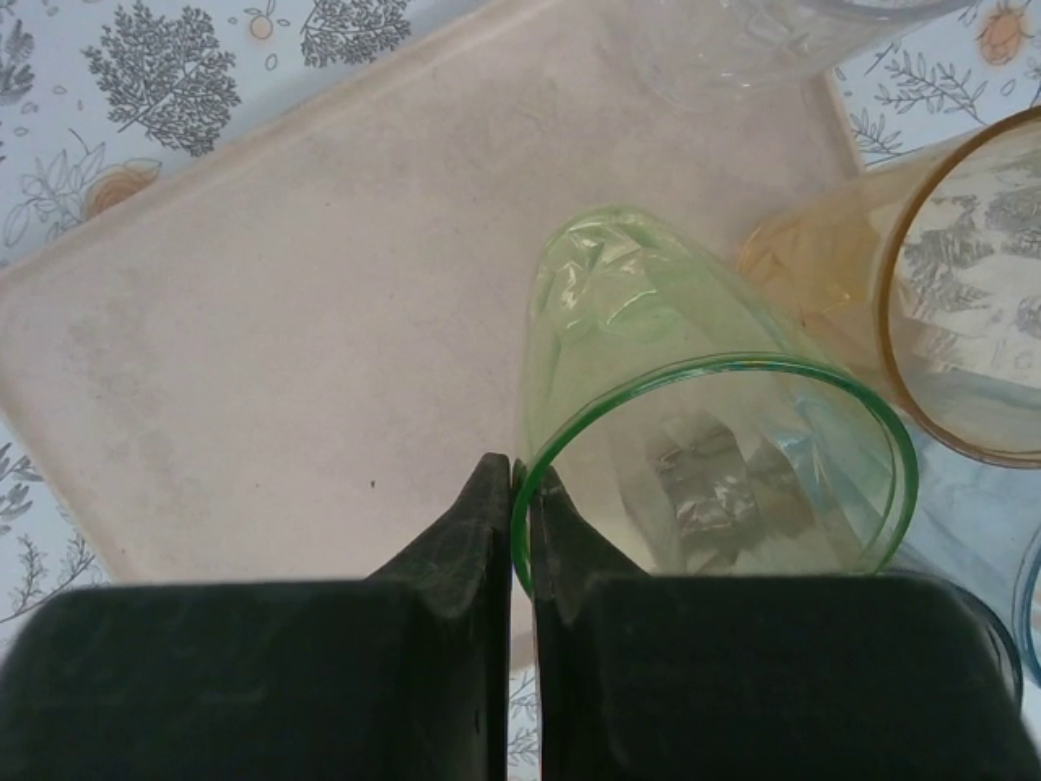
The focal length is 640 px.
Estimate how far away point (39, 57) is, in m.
0.262
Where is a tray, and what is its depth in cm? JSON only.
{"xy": [293, 326], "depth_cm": 28.4}
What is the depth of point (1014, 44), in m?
0.263
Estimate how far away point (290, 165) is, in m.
0.270
